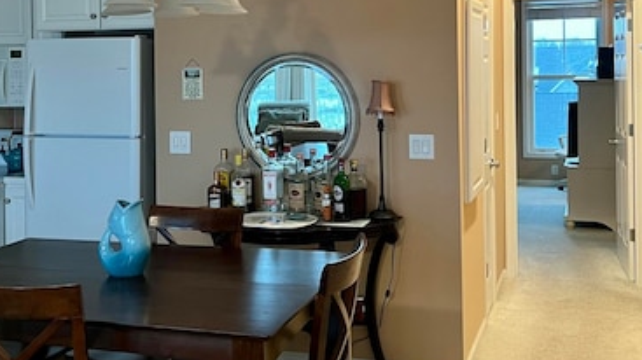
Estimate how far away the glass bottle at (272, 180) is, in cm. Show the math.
Edges: (272, 155), (272, 212)
Real span ~ 28.5 cm
Apparent span = 212 - 155 = 57 px
Focal length ~ 860 px
Distance = focal length * real span / apparent span = 860 * 28.5 / 57 = 430.0 cm
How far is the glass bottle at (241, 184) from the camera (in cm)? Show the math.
Edges: (244, 150), (242, 210)
Real span ~ 30.0 cm
Apparent span = sqrt((244 - 242)**2 + (210 - 150)**2) = 60 px
Distance = focal length * real span / apparent span = 860 * 30.0 / 60 = 430.0 cm
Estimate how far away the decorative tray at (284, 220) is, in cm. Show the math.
Edges: (242, 221), (317, 220)
Real span ~ 35.5 cm
Apparent span = sqrt((317 - 242)**2 + (221 - 220)**2) = 75 px
Distance = focal length * real span / apparent span = 860 * 35.5 / 75 = 407.1 cm
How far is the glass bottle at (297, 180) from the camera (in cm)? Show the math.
Edges: (296, 153), (296, 215)
Real span ~ 31.1 cm
Apparent span = 215 - 153 = 62 px
Distance = focal length * real span / apparent span = 860 * 31.1 / 62 = 431.4 cm
